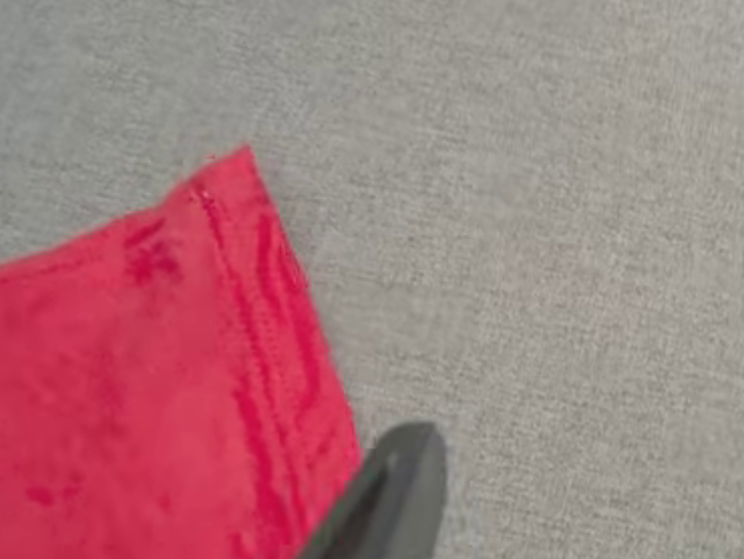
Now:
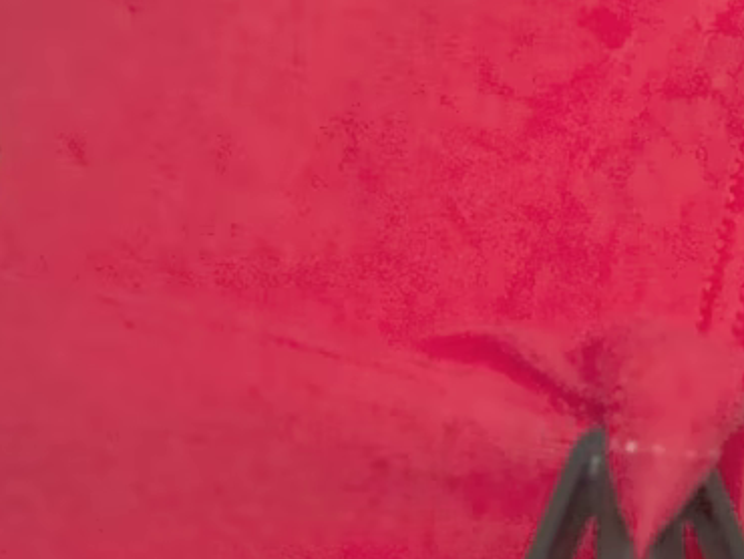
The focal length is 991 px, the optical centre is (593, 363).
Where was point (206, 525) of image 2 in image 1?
out of view
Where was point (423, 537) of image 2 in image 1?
out of view
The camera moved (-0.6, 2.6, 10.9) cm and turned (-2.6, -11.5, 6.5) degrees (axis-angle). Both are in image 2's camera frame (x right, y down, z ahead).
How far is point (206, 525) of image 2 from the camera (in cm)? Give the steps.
In image 1: out of view, so can't triangulate
Estimated depth ≈ 13.5 cm
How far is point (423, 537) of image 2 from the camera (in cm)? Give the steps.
In image 1: out of view, so can't triangulate
Estimated depth ≈ 12.7 cm
